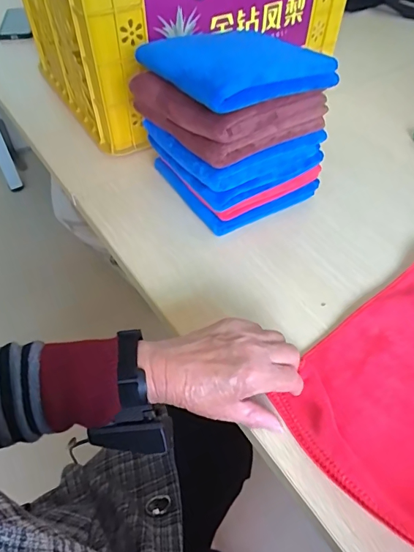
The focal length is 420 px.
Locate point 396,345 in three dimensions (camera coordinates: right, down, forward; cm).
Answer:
(19.6, 7.1, 43.0)

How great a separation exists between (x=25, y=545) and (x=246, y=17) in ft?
2.310

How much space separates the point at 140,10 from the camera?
1.821ft

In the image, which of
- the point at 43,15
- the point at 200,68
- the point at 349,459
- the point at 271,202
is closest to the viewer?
the point at 349,459

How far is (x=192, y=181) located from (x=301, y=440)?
33.1cm

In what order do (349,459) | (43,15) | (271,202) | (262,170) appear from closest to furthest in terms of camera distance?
(349,459)
(262,170)
(271,202)
(43,15)

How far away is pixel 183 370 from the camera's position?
1.131ft

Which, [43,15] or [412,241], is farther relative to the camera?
[43,15]

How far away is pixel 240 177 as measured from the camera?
48.9 cm

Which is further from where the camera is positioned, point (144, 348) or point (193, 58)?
point (193, 58)

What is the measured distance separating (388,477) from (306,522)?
2.801 ft

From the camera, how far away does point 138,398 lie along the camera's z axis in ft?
1.124

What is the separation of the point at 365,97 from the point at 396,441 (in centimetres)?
62.3

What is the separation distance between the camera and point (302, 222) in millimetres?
563

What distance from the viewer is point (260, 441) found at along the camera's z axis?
14.43 inches

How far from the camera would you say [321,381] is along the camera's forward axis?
39.8 cm

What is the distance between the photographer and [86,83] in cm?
62.4

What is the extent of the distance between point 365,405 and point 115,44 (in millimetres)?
552

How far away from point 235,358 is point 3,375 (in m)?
0.183

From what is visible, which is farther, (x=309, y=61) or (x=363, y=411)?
(x=309, y=61)

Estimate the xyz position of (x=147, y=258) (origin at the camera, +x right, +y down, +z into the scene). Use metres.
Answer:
(-0.073, -0.021, 0.509)

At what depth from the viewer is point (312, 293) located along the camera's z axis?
1.598ft

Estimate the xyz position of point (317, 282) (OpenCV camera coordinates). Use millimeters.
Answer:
(132, 8, 497)
